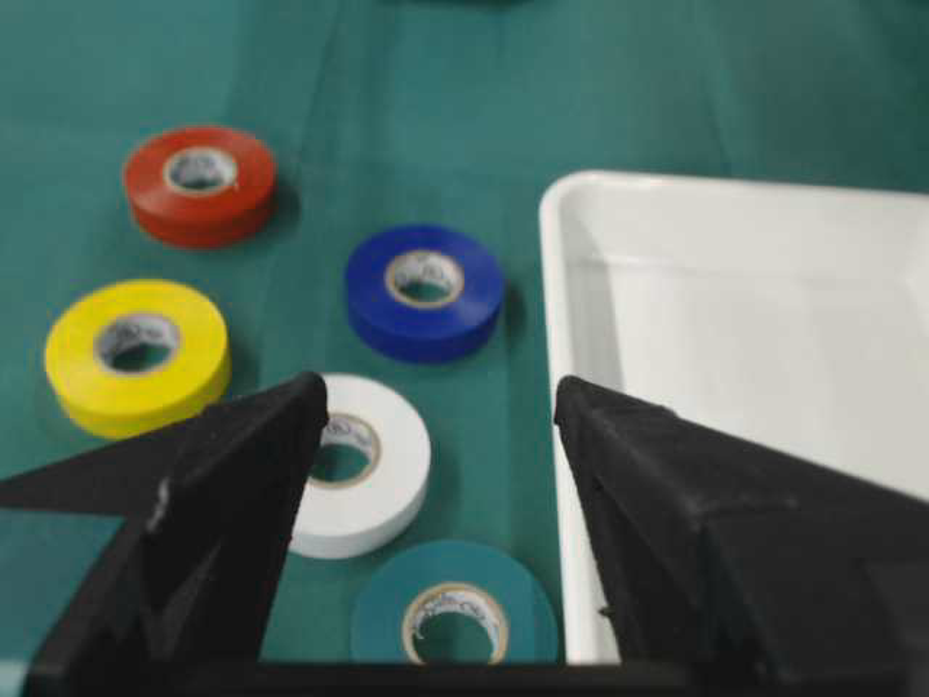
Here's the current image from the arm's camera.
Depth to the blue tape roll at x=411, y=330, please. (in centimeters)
The blue tape roll at x=411, y=330 sits about 41.6 cm away.
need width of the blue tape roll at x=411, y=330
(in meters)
Best guess: 0.072 m.
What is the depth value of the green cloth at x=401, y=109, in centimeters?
Somewhere near 55.4 cm.
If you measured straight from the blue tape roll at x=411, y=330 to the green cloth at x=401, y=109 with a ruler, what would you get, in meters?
It's about 0.193 m.
